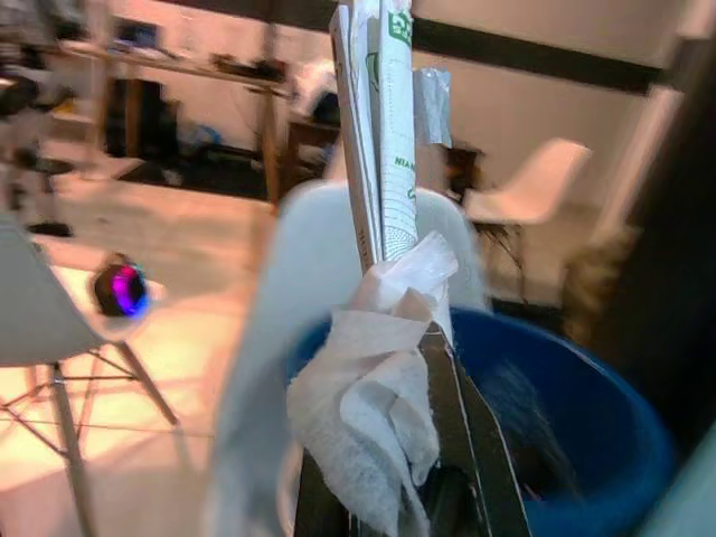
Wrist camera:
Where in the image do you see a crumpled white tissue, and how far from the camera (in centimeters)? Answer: (369, 415), 6.4cm
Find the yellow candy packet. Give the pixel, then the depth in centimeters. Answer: No yellow candy packet in view, so I can't say.
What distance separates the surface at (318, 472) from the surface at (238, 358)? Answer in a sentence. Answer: It comes to 53.8cm.
